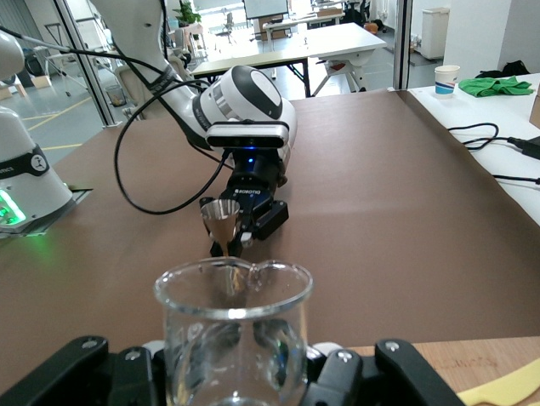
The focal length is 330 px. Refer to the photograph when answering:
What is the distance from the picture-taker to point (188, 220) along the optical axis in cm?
67.1

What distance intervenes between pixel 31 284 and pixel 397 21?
1233mm

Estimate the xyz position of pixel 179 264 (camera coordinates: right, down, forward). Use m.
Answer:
(-0.153, 0.104, 0.558)

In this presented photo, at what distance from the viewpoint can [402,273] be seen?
469 mm

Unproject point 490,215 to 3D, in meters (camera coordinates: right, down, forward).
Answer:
(0.369, 0.021, 0.545)

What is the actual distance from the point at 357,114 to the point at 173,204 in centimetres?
64.9

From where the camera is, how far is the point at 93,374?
0.323 ft

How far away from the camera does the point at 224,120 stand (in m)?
0.55

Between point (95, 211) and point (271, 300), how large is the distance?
747mm

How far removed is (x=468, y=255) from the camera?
1.572 feet

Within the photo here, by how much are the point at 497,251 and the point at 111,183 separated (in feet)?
2.83

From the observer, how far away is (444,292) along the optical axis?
0.43m

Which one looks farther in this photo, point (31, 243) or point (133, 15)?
point (31, 243)

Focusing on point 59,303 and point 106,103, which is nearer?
point 59,303

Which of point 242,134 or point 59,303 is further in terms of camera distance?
point 59,303

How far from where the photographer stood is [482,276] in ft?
1.46

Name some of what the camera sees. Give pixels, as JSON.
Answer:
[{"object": "glass beaker", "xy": [234, 335]}]

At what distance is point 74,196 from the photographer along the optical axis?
0.84 metres
